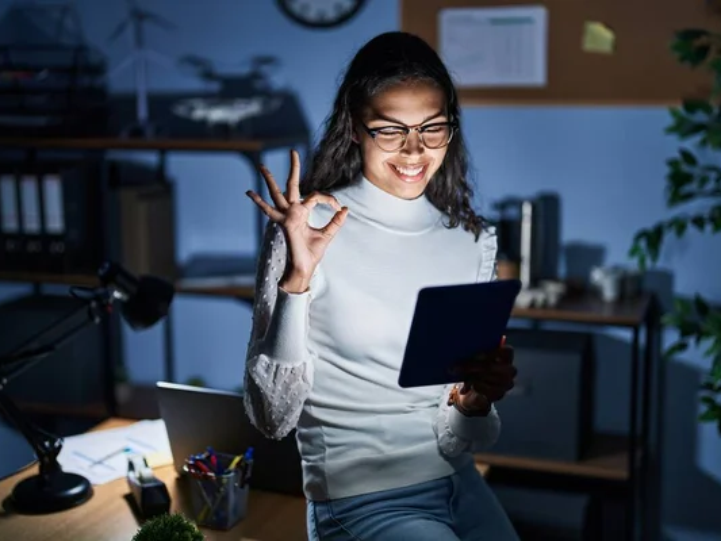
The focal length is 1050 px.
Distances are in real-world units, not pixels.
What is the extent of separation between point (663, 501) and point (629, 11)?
4.66 ft

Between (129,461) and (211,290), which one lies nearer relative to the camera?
(129,461)

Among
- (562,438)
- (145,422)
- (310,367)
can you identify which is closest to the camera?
(310,367)

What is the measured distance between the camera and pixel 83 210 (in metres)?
3.14

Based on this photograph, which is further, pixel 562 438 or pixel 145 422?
pixel 562 438

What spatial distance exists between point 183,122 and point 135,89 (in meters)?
0.19

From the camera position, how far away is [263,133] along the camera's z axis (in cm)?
324

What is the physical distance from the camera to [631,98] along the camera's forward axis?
292 centimetres

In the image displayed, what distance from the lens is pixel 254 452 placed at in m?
1.86

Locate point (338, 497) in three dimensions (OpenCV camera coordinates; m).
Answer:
(-0.04, 0.37, 1.72)

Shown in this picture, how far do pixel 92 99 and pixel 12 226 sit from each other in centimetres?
45

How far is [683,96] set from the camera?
9.48ft

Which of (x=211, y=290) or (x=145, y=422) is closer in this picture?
(x=145, y=422)

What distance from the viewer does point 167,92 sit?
3.34 metres

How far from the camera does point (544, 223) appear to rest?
9.99 ft

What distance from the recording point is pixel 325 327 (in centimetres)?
173

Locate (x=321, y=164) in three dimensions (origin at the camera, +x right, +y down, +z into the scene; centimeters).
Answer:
(-7, -18, 179)

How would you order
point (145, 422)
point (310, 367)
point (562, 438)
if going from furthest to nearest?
point (562, 438) → point (145, 422) → point (310, 367)

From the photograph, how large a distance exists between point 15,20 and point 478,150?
1574mm

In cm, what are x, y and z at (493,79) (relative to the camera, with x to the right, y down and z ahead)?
(38, -55, 302)

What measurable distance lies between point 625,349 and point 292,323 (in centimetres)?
172

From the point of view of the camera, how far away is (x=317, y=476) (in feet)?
5.69

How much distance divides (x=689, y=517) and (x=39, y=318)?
204 cm
